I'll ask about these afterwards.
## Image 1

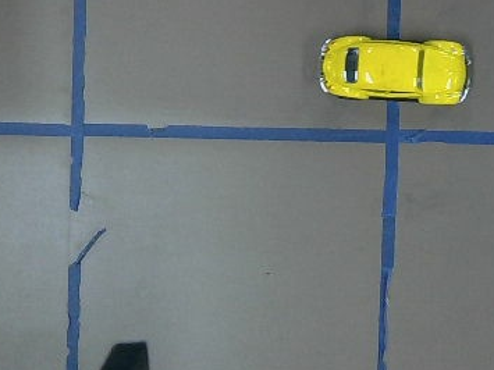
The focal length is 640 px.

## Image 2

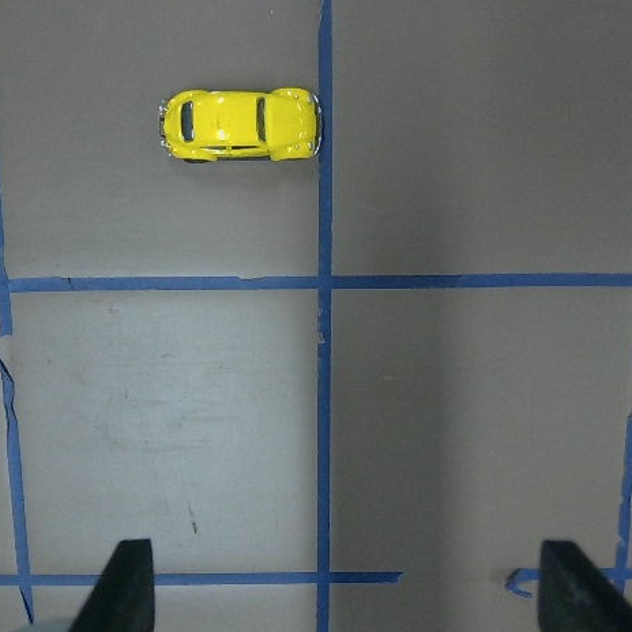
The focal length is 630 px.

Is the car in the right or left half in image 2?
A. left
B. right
A.
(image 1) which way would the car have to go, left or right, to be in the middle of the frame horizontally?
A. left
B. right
A.
